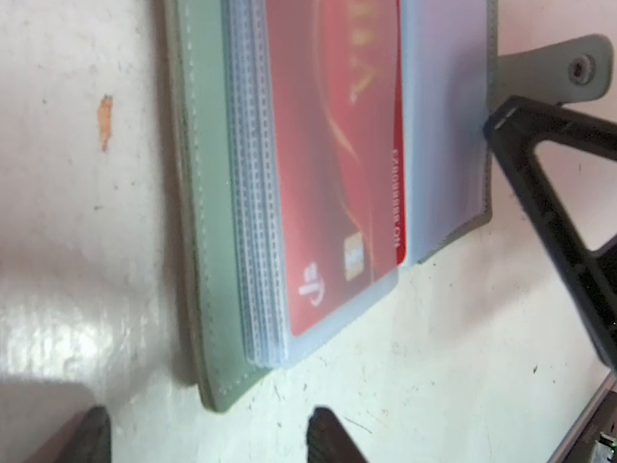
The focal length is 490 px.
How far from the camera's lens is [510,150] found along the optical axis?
0.578ft

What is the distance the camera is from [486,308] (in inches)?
10.12

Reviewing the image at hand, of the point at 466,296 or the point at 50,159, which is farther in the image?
the point at 466,296

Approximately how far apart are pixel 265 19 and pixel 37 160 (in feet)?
0.175

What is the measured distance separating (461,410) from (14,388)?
0.211 metres

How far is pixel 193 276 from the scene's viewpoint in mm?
107

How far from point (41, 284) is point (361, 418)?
126 mm

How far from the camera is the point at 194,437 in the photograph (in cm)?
11.9

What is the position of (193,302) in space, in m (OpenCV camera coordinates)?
(-0.026, 0.015, 0.109)

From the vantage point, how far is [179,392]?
0.369 ft

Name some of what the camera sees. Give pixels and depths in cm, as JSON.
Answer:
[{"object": "card holder", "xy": [194, 144], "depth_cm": 9.6}, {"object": "red credit card", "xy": [331, 128], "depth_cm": 12.3}]

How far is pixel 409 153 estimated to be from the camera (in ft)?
0.514

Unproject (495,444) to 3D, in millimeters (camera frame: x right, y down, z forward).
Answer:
(92, 101, 293)

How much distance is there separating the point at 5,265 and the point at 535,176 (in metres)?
0.159

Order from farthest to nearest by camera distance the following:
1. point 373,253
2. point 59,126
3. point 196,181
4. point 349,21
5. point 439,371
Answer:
point 439,371
point 373,253
point 349,21
point 196,181
point 59,126

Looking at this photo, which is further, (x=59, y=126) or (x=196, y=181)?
(x=196, y=181)

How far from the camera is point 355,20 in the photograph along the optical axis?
12.3 centimetres

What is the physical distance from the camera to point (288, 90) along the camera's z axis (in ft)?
0.355
